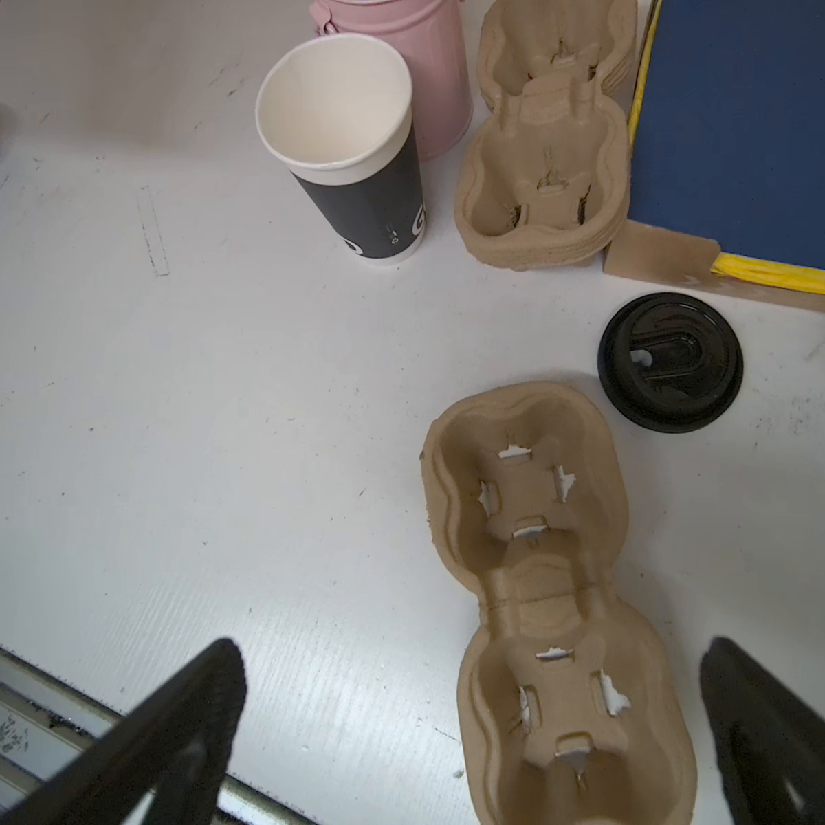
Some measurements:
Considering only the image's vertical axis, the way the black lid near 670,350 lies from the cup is down.
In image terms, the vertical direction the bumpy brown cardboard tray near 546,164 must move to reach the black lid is down.
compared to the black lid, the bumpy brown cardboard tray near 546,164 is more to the left in this shot.
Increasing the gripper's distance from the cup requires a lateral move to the right.
